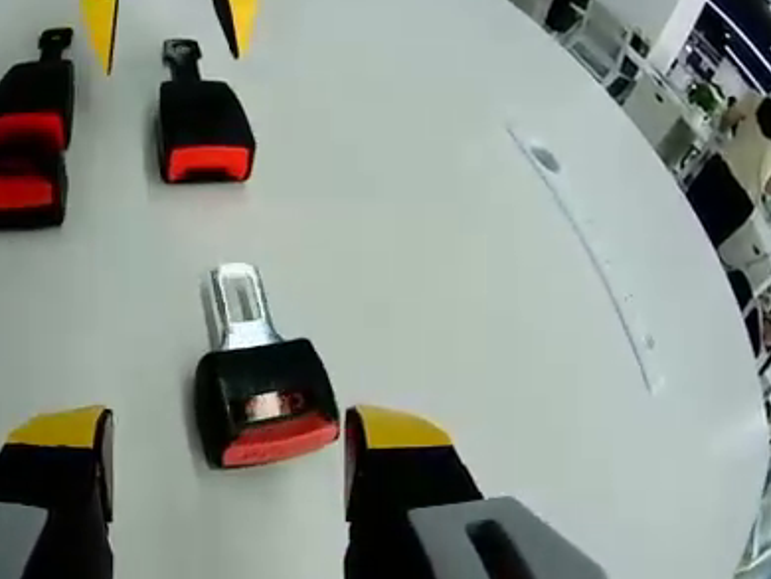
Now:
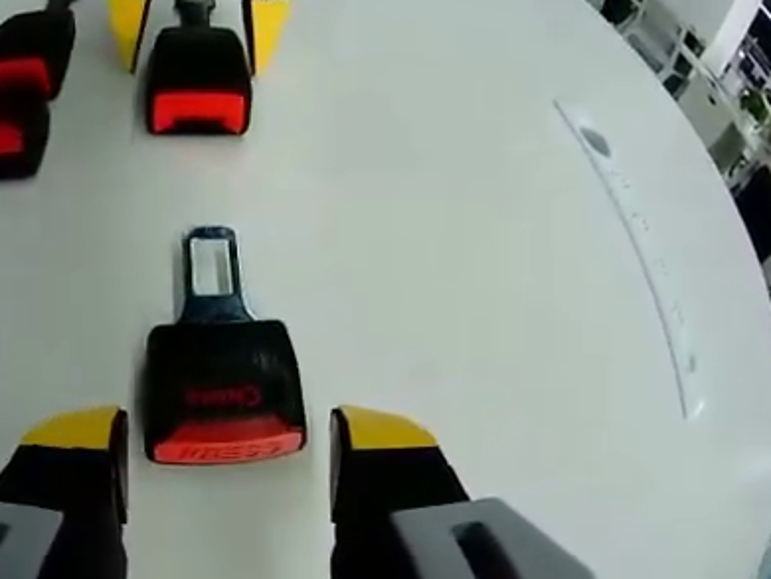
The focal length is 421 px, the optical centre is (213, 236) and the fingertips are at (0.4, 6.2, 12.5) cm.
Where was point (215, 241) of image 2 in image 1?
[239, 276]
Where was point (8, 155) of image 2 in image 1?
[38, 207]
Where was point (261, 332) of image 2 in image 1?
[292, 350]
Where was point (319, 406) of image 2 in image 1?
[342, 409]
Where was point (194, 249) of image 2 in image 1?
[222, 286]
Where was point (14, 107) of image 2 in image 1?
[37, 161]
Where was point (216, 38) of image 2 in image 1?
[212, 92]
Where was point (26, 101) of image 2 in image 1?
[45, 154]
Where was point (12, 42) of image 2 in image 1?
[22, 95]
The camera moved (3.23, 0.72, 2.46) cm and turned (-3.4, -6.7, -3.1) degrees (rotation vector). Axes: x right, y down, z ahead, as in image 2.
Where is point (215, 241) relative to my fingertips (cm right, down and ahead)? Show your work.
Same point in image 1: (239, 276)
Lens distortion: small
Without the rotation = (239, 276) rotated by (3.4, 6.7, 3.1) degrees = (287, 254)
Shift in x = 287 − 215 = 72 px
Pixels from centre = 287 − 213 = 74 px
Depth = (focal length × move right − pixels from centre × move ahead) / shift = (421 × 3.23 − 74 × 2.46) / 72 = (1359.83 − 182.04) / 72 = 1177.79 / 72 = 16.4 cm
Right of the camera = (x − centre x) × depth / focal length = (215 − 213) × 16.4 / 421 = 0.1 cm
Down from the camera = (y − centre y) × depth / focal length = (241 − 236) × 16.4 / 421 = 0.2 cm
Offset = (right, down, depth) − fingertips = (0.1, 0.2, 16.4) − (0.4, 6.2, 12.5) = (-0.3, -6.0, 3.9) cm
Between the fingers? no
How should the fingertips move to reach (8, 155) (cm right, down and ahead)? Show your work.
Same point in image 1: (38, 207)
Lens distortion: too large to triangulate
Estimated depth ≈ 16.9 cm
Right of the camera ≈ -9.1 cm
Down from the camera ≈ -3.6 cm
Offset = (right, down, depth) − fingertips = (-9.1, -3.6, 16.9) − (0.4, 6.2, 12.5) = (-9.5, -9.8, 4.4) cm
Between the fingers? no
